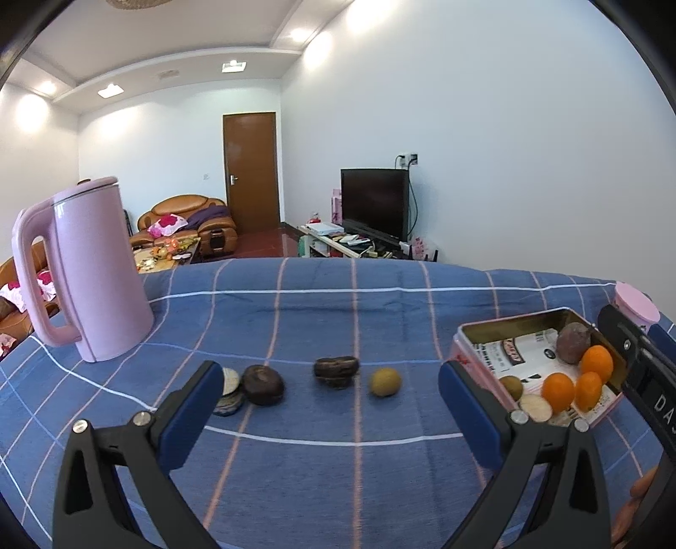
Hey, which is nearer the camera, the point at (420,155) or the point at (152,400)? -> point at (152,400)
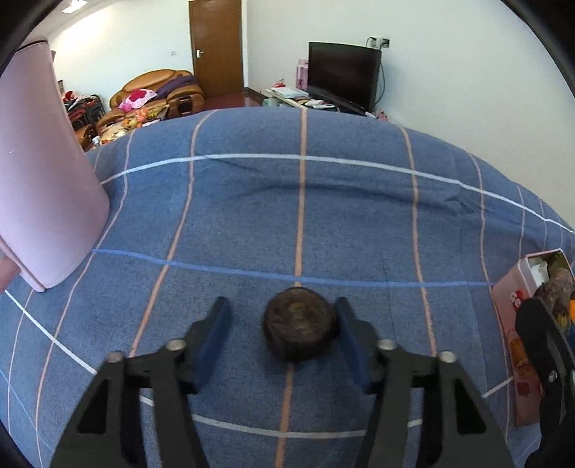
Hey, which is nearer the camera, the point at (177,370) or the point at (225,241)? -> point at (177,370)
